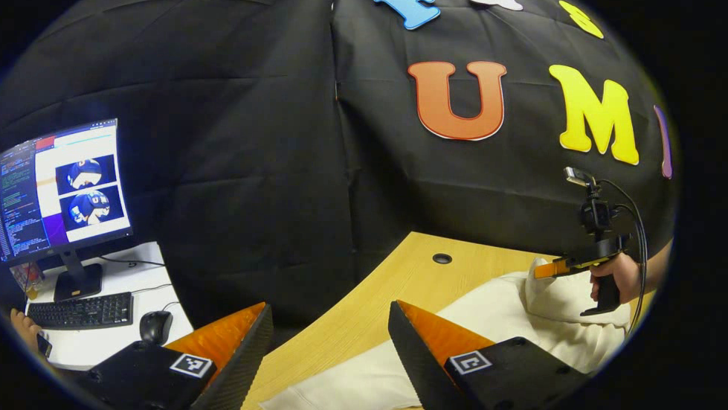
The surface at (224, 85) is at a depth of 52.8 cm.
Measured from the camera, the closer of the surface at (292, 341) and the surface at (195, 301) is the surface at (292, 341).
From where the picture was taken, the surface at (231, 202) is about 62.4 cm away.
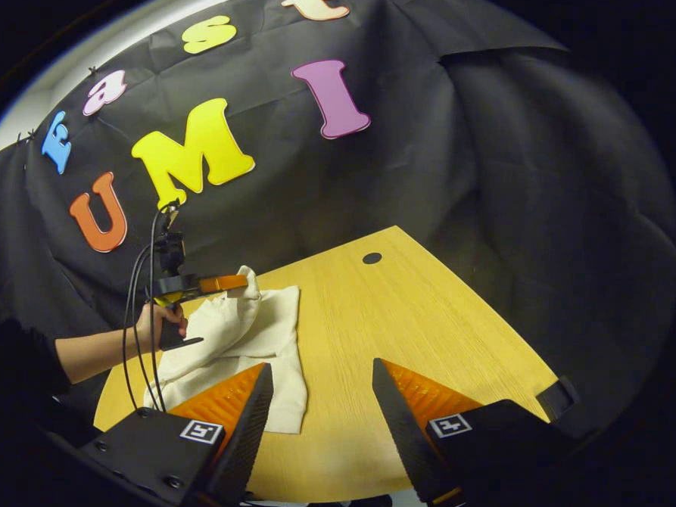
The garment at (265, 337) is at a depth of 46.5 cm.
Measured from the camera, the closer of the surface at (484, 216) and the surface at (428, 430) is the surface at (428, 430).
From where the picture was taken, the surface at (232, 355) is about 43.3 cm away.
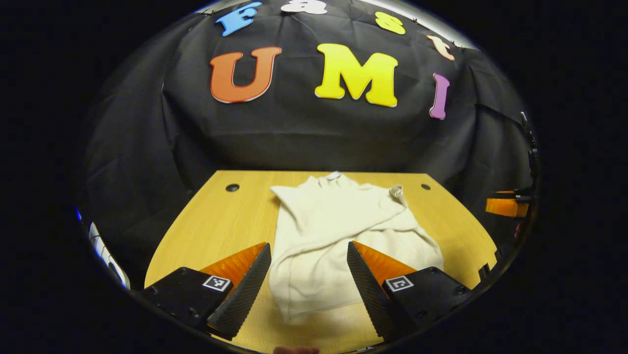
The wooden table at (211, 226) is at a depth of 35.0 cm.
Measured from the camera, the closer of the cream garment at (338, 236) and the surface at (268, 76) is the cream garment at (338, 236).
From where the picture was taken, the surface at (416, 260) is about 25.9 cm away.
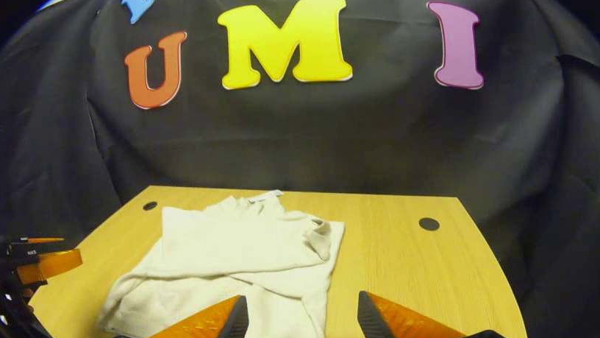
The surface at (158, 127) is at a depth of 72.9 cm.
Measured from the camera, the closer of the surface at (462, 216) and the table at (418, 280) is the table at (418, 280).
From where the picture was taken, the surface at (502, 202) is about 57.5 cm away.
